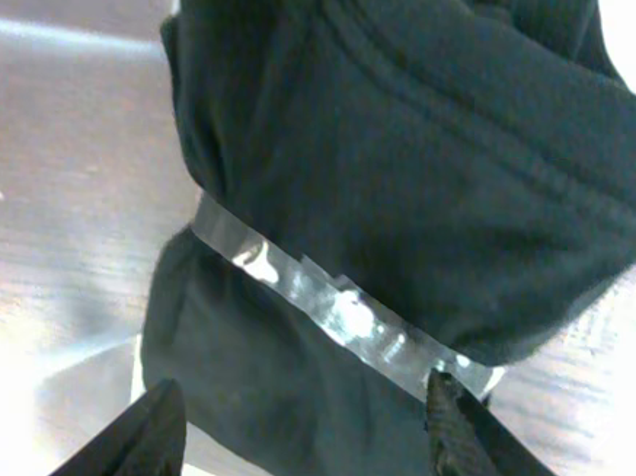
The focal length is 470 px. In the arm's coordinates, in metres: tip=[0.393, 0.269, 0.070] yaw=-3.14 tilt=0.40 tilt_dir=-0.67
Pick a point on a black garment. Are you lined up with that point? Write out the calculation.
Black garment: at (406, 160)
Where the gripper would land: (319, 345)
Gap right in the picture ~ 0.019 m
Gap up in the picture ~ 0.048 m
Picture right, in the arm's axes = (cos(yaw), sin(yaw)) = (cos(-3.14), sin(-3.14)) = (-1.000, -0.002)
Picture up, in the arm's axes = (-sin(yaw), cos(yaw)) = (0.002, -1.000)
Move = gap right * picture right + gap up * picture up = 0.019 * (-1.000, -0.002) + 0.048 * (0.002, -1.000) = (-0.019, -0.048) m
New position = tip + move = (0.393, 0.269) + (-0.019, -0.048) = (0.374, 0.221) m
Length of the move = sqrt((-0.019)**2 + (-0.048)**2) = 0.052 m
Lined up (within 0.02 m)? 0.052 >= 0.02, so no
